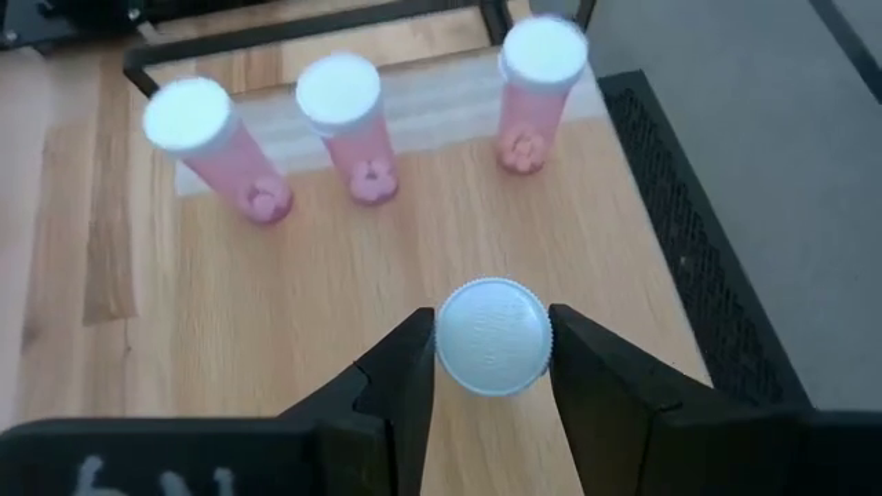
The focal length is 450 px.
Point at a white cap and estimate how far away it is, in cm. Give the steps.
Location: (491, 321)
Opposite edges: (494, 279), (494, 396)
Apparent span = 396 - 279 = 117 px
Actual span ≈ 2.6 cm
Distance from the camera = focal length × actual span / apparent span = 450 × 2.6 / 117 = 10.0 cm
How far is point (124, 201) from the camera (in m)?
0.360
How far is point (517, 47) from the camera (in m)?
0.138
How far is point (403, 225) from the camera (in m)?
0.186
